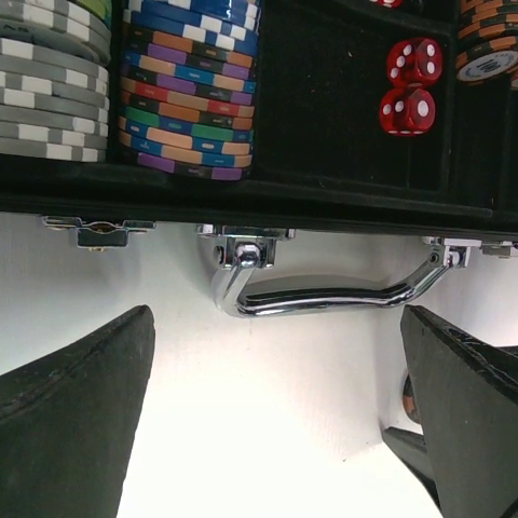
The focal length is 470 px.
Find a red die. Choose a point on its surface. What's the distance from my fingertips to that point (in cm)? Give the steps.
Where the fingertips would meet: pixel (277, 316), depth ~ 14.9 cm
Red die: pixel (416, 56), depth ~ 19.5 cm
Ahead = object depth - fingertip depth = 19.5 - 14.9 = 4.6 cm
Right of the fingertips ~ 5.8 cm
Down from the fingertips ~ -10.4 cm
Total distance = sqrt(ahead**2 + right**2 + down**2) = sqrt(4.6**2 + 5.8**2 + (-10.4)**2) = 12.8 cm
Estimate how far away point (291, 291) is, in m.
0.191
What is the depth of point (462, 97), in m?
0.229
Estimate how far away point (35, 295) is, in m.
0.145
